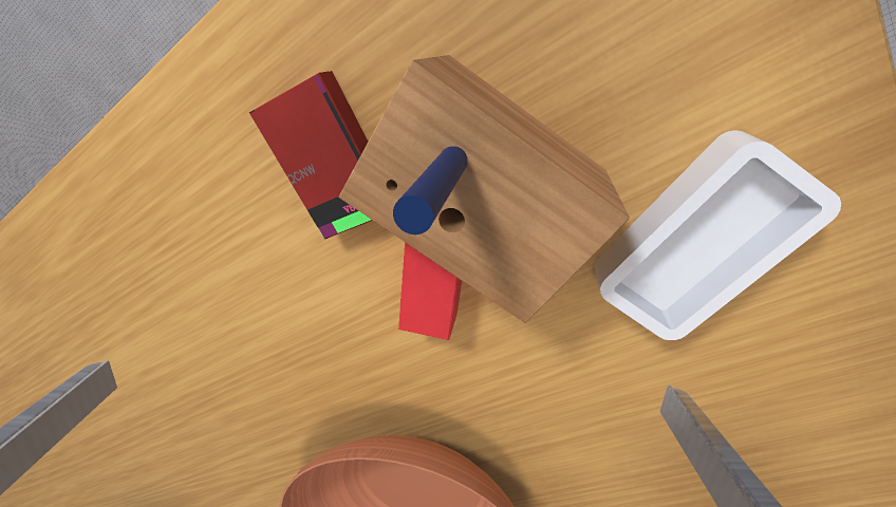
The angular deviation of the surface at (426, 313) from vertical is 90 degrees.
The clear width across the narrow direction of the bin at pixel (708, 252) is 3.9 cm.
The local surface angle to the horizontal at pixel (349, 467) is 38 degrees.
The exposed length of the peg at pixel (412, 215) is 5.7 cm.
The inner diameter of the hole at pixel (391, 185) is 0.5 cm.
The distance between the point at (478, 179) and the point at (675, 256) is 12.6 cm.
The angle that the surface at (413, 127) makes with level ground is 0 degrees.
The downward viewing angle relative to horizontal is 61 degrees.
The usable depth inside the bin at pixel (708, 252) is 1.8 cm.
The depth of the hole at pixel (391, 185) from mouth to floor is 0.9 cm.
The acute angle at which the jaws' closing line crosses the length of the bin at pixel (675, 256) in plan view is 60 degrees.
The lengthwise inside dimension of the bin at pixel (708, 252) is 8.3 cm.
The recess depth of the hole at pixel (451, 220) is 2.1 cm.
